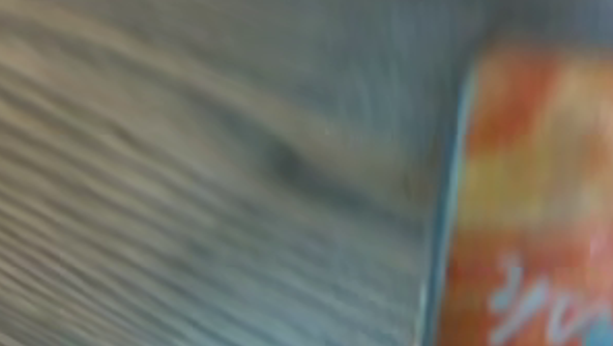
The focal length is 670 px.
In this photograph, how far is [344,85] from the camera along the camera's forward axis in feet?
0.421

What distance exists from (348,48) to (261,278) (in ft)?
0.160

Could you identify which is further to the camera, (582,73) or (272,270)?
(272,270)

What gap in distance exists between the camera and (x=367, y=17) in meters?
0.125

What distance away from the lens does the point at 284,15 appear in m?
0.128

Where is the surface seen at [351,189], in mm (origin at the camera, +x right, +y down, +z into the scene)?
(8, 3, 132)

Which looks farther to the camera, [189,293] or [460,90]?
[189,293]

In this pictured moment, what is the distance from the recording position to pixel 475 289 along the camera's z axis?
0.128m

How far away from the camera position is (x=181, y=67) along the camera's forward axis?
0.135 metres

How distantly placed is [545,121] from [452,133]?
0.015 m

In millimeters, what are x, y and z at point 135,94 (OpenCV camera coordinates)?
(-36, -16, 138)

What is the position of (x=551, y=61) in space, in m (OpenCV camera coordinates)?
(0.039, -0.018, 0.120)

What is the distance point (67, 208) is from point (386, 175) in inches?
2.81

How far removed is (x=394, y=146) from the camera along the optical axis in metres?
0.129

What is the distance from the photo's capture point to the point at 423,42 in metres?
0.124

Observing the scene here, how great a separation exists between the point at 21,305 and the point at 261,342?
63 millimetres

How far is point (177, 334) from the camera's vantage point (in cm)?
14.8

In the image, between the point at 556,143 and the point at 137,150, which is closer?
the point at 556,143

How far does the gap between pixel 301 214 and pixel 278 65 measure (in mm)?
29

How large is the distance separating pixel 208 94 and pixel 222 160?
14 mm

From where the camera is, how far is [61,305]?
15.4 cm
